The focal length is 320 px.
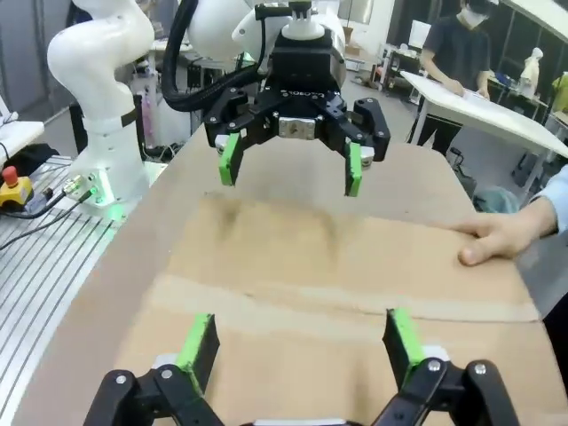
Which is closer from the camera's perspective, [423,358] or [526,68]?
[423,358]

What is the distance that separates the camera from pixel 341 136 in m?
0.249

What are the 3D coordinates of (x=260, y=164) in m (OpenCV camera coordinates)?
(-0.044, -0.102, 0.574)

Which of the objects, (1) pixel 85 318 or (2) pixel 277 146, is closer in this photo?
(1) pixel 85 318

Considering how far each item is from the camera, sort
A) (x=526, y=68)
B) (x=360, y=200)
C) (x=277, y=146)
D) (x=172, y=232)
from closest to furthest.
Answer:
(x=172, y=232) → (x=360, y=200) → (x=277, y=146) → (x=526, y=68)

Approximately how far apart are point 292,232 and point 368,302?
0.302 feet

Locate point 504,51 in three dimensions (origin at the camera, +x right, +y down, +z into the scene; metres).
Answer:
(4.444, -3.417, 4.715)

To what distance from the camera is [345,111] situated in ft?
0.883

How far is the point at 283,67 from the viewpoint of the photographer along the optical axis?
25.6 centimetres

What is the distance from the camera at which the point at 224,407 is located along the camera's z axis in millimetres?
155

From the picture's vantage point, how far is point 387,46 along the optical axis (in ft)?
13.648

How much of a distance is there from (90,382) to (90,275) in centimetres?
14.0

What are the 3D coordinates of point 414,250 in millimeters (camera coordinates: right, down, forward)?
(123, 28, 285)

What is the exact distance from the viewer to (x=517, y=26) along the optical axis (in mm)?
4282

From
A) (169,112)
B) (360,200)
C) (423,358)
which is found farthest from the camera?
(169,112)

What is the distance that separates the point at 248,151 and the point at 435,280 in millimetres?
449

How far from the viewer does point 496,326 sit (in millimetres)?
220

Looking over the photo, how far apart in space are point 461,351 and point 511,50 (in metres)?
7.251

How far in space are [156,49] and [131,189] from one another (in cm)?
138.1

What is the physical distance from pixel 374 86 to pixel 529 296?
4.133m

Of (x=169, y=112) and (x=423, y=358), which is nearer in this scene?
(x=423, y=358)

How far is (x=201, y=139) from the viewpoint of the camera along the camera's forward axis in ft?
2.056

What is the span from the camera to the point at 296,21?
0.242 m
